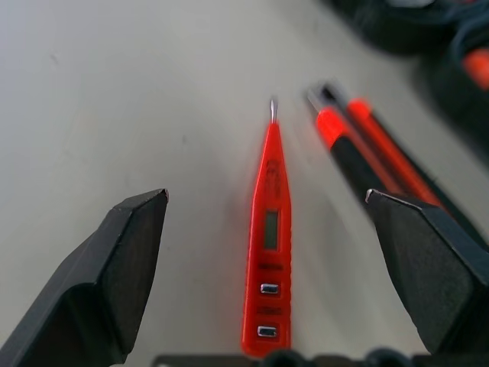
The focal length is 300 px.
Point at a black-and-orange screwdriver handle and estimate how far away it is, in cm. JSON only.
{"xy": [265, 332], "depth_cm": 10.0}
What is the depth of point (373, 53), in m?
0.179
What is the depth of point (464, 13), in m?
0.164
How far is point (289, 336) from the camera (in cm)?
10.0
